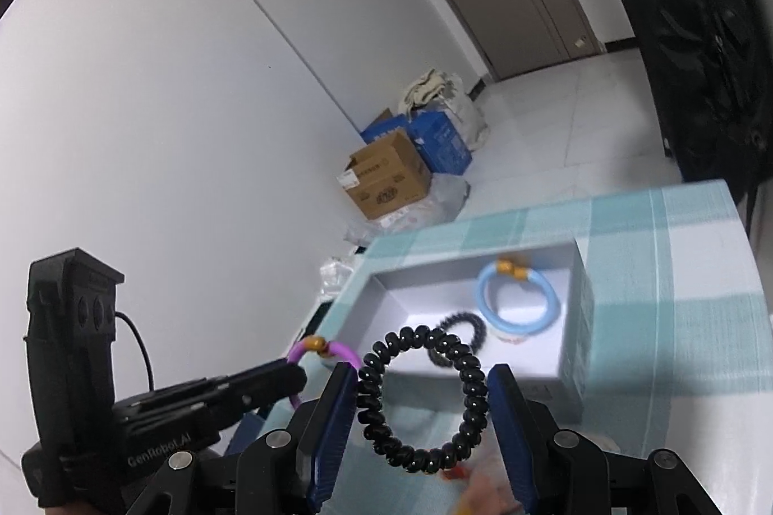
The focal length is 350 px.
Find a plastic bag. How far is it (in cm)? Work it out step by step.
Position in the image: (447, 194)
Edge pixels: (359, 246), (467, 183)
Span in the image = √((467 - 359)² + (246 - 183)²) = 125 px
True span ≈ 46.5 cm
Distance = focal length × true span / span in the image = 350 × 46.5 / 125 = 130.2 cm
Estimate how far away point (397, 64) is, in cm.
154.8
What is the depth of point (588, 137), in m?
1.147
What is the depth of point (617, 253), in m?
0.249
